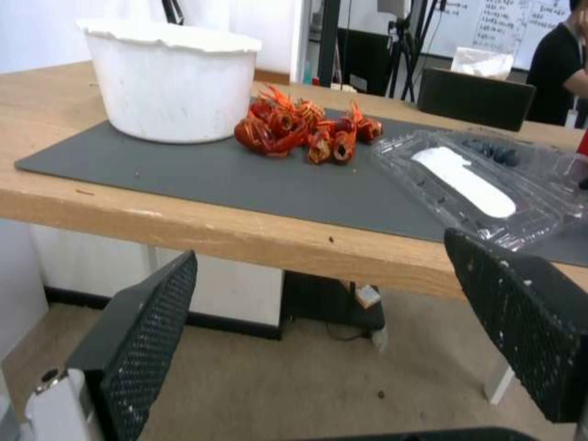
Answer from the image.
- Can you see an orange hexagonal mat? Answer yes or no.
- No.
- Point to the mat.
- (184, 174)
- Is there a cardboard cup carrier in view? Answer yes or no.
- No.
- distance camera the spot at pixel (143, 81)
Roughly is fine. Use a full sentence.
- Measured from the camera, the spot at pixel (143, 81) is 0.32m away.
